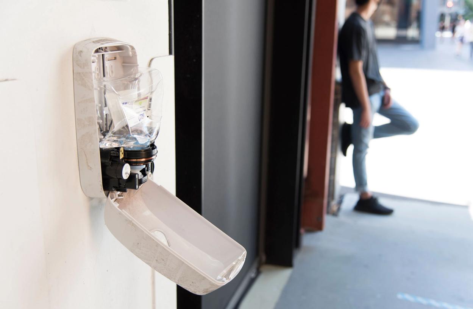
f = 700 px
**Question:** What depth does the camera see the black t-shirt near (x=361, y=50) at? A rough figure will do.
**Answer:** I'd say 460 centimetres.

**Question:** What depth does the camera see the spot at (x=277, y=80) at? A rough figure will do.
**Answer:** I'd say 393 centimetres.

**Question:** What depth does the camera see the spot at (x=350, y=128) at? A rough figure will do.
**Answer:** I'd say 504 centimetres.

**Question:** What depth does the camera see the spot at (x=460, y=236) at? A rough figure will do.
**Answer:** I'd say 468 centimetres.

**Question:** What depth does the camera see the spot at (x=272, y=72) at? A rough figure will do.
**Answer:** I'd say 393 centimetres.

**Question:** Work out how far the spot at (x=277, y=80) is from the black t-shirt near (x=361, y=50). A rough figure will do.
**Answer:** Best guess: 93 centimetres.

